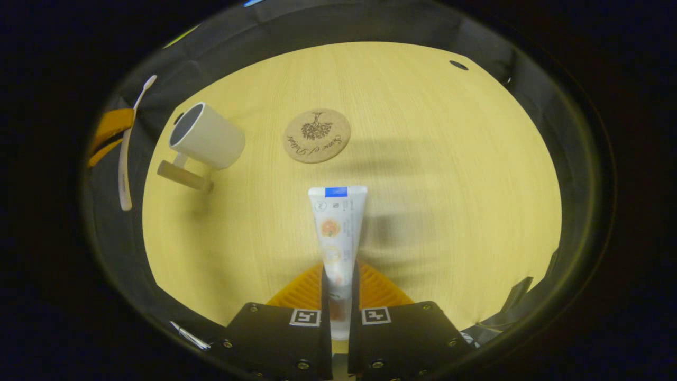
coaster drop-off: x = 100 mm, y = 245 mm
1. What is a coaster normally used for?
It is placed under a drink to protect the surface beneath.
2. What's the front-to-back distance from the white toothpaste tube at pixel (336, 227) to the desktop at pixel (449, 159), relative to the camera? A rough figure will do. Don't use digits.
eight centimetres
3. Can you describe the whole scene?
A gripper with orange and black fingers is over a light wooden table, holding a white tube. A pale mug lying on its side and a round coaster with a dark tree design are also on the table. The surroundings are dark, and a toothbrush is visible near another orange gripper part at the left.
4. Now find how far the coaster at pixel (316, 135) is from the white toothpaste tube at pixel (336, 227). A rough figure will do. Don't use digits.
seventeen centimetres
5. Roughly how far is the desktop at pixel (449, 159) from the spot at (330, 174) in the actual scene? A rough figure will do. Don't use digits.
sixteen centimetres
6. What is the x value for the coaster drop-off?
The x value for the coaster drop-off is 100 mm.
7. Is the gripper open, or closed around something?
Closed around something
